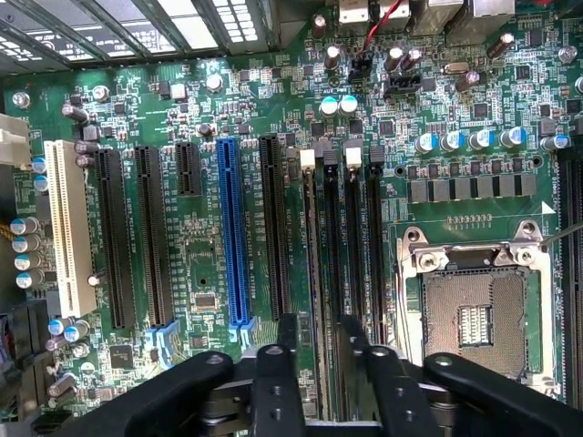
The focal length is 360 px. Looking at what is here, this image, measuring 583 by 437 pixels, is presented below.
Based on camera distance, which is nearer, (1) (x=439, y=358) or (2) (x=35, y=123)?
(1) (x=439, y=358)

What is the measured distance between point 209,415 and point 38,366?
0.14 metres

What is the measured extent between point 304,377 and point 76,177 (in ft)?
0.50

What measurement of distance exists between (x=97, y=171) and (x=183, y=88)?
0.06m

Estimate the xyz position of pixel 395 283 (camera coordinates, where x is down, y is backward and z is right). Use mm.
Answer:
(30, -178, 52)

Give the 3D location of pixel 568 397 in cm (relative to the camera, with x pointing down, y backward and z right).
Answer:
(8.8, -17.8, 13.9)

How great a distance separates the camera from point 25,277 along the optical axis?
17.8cm

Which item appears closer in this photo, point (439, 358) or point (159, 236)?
point (439, 358)

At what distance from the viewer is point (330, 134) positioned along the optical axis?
17.7 cm

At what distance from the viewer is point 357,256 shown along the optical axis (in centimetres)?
17.6

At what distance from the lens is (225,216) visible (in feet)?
0.57

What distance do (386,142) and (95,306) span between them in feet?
0.56

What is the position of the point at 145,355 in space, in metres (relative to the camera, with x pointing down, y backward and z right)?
(0.070, -0.188, -0.077)

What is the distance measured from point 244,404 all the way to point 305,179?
103 mm

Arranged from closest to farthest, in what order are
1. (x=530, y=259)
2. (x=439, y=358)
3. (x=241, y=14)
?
(x=439, y=358)
(x=241, y=14)
(x=530, y=259)

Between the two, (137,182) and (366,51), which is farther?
(137,182)

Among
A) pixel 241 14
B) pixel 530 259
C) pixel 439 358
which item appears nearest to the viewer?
pixel 439 358

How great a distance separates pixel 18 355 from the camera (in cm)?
16.5

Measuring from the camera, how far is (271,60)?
0.18 metres

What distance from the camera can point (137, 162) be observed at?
0.566 feet

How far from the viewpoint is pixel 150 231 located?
0.18m

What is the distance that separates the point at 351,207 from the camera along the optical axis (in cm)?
17.4

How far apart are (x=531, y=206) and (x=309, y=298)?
0.388ft
